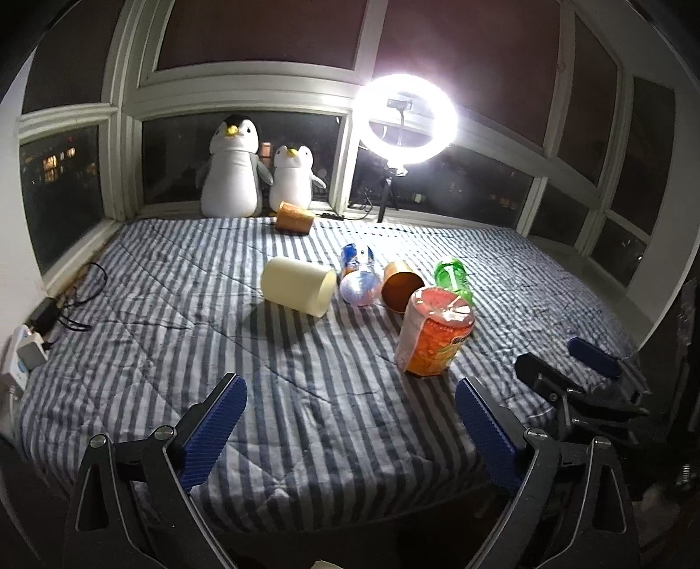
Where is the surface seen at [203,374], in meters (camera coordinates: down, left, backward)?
(0.089, 0.175, -0.276)

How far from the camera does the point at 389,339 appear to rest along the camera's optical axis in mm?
387

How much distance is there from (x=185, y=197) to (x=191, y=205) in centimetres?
4.5

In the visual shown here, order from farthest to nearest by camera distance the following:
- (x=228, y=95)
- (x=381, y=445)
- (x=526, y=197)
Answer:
(x=526, y=197) > (x=228, y=95) > (x=381, y=445)

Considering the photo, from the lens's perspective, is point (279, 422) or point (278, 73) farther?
point (278, 73)

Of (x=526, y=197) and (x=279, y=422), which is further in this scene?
(x=526, y=197)

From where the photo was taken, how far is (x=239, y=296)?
1.333 feet

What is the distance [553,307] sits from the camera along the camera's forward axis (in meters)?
0.553

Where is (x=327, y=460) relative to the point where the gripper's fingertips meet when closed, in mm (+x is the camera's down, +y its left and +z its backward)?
(123, 24, -100)

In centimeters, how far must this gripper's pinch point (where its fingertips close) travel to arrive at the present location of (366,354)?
22.8

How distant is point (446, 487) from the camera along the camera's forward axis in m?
0.248

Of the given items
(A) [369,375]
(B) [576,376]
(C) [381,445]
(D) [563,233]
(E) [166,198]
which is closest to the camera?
(C) [381,445]

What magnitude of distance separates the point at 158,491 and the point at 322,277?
330 millimetres

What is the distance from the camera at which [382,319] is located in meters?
0.420

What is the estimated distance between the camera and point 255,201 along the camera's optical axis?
0.666m

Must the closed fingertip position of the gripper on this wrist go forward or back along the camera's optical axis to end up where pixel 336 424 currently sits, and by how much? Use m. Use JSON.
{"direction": "forward", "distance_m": 0.131}

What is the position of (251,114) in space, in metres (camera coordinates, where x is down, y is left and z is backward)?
(-0.533, 0.288, -0.606)

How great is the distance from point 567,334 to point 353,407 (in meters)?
0.535

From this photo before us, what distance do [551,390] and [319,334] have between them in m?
0.299

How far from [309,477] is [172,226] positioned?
2.087ft

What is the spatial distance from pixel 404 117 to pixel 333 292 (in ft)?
1.913

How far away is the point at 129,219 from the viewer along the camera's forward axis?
2.033 feet

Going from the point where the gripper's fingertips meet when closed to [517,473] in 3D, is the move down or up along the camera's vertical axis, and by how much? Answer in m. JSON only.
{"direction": "down", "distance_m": 0.019}

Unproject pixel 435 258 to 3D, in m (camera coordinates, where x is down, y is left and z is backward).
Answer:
(-0.101, -0.210, -0.649)

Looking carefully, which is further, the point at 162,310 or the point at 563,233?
the point at 563,233

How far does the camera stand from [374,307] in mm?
444

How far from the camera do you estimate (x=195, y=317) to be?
347 millimetres
